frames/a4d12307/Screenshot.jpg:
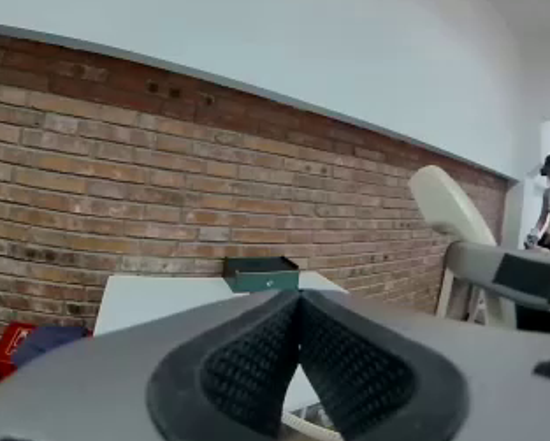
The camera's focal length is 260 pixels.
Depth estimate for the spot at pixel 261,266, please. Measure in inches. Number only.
39.0

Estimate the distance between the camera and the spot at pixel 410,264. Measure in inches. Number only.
61.4

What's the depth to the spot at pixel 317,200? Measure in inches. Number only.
45.3

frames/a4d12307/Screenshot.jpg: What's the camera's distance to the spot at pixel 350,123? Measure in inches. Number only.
45.4

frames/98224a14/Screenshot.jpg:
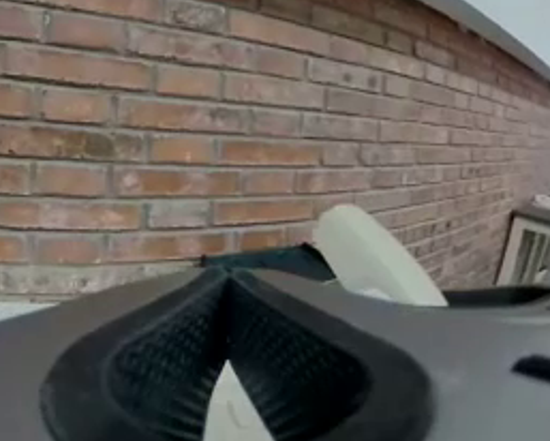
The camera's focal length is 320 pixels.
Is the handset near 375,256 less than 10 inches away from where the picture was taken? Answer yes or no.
Yes.

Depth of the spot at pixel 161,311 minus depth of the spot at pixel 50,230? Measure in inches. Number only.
-14.7

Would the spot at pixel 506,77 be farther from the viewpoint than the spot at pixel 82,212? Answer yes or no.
Yes.

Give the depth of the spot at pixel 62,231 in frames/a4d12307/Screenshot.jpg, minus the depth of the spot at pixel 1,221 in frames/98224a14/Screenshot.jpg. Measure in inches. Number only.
13.3

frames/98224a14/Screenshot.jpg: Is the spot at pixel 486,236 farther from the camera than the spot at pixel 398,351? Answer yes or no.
Yes.

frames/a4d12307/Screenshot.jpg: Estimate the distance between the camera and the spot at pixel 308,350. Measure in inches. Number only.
4.3

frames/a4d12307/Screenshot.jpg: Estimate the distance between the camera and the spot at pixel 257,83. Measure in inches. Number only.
30.8

